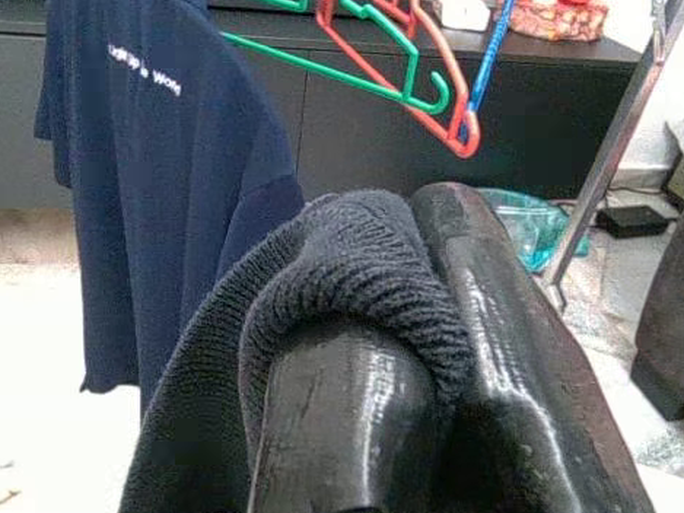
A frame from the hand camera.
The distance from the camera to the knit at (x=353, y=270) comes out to 6.0 centimetres.
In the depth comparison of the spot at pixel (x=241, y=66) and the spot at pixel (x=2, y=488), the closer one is the spot at pixel (x=241, y=66).
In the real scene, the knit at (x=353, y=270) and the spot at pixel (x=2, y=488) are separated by 102.8 centimetres, point to point.
